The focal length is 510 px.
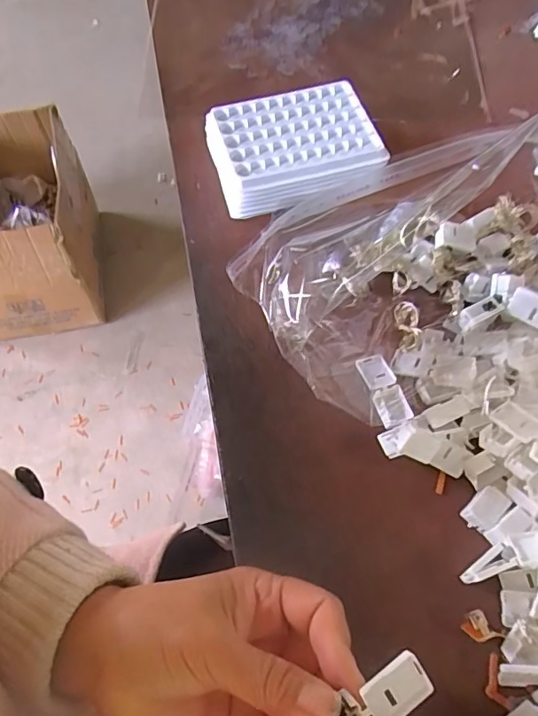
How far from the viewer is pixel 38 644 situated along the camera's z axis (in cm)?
22.3

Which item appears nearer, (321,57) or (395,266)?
(395,266)

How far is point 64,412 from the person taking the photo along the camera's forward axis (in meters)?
1.11

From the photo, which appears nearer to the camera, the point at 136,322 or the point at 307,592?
the point at 307,592

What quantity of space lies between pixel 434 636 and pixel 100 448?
92.0 centimetres

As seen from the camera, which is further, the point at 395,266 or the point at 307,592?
the point at 395,266

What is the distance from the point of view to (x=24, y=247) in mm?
984

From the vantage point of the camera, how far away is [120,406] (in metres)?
1.13

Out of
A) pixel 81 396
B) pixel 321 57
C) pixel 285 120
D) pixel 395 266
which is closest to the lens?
pixel 395 266

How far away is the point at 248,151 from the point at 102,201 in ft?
3.69

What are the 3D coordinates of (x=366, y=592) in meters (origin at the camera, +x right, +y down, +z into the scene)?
(0.058, 0.139, 0.295)

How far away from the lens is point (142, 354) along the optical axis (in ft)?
3.89

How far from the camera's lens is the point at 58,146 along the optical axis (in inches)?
45.77

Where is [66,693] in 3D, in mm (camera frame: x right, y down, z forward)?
(-101, 168, 241)

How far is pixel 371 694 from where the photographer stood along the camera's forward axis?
197 millimetres

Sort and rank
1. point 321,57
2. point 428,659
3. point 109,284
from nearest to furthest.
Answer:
point 428,659 < point 321,57 < point 109,284

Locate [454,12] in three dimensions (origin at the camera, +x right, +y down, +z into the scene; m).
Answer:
(0.193, -0.360, 0.562)

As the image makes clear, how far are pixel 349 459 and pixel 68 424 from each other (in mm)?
911

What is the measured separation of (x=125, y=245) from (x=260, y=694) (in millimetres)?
1350

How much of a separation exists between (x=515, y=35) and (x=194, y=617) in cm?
62.6

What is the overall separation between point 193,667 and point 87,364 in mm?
1046

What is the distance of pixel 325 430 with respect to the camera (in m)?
0.34

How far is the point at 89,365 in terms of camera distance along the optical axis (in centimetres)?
116.6
